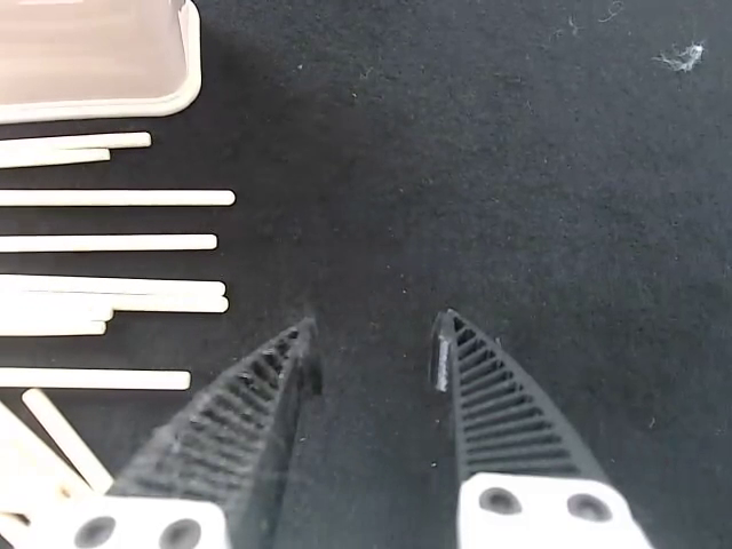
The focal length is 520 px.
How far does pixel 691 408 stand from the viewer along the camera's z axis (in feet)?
0.619

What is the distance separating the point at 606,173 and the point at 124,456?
0.216 metres

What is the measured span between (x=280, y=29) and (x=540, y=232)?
0.491 feet

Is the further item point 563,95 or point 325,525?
point 563,95

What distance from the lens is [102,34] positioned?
18.7 centimetres

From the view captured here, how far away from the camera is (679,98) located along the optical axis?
24.3 cm

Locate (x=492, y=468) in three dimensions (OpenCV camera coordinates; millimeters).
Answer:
(23, 35, 91)

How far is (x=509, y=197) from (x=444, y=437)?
10.1 centimetres

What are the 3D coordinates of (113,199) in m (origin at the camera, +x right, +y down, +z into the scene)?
(-0.095, -0.026, 0.201)

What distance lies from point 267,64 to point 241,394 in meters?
0.174

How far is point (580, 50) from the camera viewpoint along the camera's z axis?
0.250m

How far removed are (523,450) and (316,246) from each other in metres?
0.124

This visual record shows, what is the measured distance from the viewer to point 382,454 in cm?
17.4

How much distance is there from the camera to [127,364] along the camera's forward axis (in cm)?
17.9

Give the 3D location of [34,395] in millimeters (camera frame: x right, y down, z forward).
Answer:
(-107, 42, 172)

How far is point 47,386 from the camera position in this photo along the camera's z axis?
174 millimetres

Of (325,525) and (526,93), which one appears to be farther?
(526,93)

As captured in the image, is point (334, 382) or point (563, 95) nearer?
point (334, 382)

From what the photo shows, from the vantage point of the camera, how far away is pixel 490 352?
0.121 m

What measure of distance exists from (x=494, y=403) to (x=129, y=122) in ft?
0.609

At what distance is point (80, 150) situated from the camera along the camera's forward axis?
20.7cm
